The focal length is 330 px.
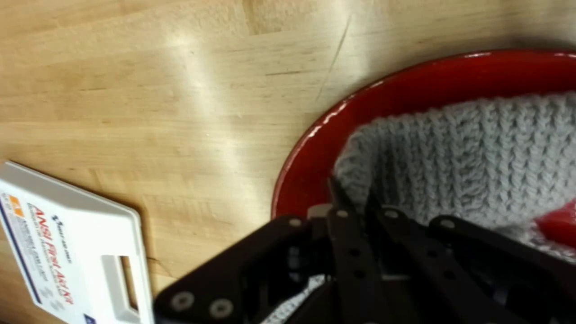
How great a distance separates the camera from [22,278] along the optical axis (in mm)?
531

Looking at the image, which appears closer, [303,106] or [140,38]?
[303,106]

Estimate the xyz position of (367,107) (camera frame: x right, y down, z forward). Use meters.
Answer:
(0.044, -0.031, 0.184)

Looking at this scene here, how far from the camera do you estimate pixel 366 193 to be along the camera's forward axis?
0.146 meters

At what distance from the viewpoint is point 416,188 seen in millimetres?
168

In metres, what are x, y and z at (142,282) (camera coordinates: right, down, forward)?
(-0.162, 0.134, 0.367)

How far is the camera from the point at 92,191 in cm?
35.5

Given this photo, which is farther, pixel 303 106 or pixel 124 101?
pixel 124 101

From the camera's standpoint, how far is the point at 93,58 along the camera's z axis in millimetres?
273

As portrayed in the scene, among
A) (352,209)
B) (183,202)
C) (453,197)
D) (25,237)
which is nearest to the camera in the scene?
(352,209)

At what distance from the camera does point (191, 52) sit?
23.5 centimetres

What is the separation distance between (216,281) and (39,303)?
1.719 feet

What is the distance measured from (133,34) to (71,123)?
131 millimetres

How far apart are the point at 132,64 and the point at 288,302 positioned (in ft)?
0.744

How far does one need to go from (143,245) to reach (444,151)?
0.306 meters

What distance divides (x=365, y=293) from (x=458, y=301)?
2.1 centimetres

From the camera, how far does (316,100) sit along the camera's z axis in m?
0.215

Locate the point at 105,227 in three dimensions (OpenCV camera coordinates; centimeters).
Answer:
(-18.5, 6.6, 33.4)

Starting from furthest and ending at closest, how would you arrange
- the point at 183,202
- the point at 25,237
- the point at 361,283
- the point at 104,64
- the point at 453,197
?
1. the point at 25,237
2. the point at 183,202
3. the point at 104,64
4. the point at 453,197
5. the point at 361,283

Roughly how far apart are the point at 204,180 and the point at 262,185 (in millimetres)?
55

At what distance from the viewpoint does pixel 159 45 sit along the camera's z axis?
0.243 metres

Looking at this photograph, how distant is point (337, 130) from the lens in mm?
197

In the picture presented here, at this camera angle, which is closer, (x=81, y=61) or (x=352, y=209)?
(x=352, y=209)
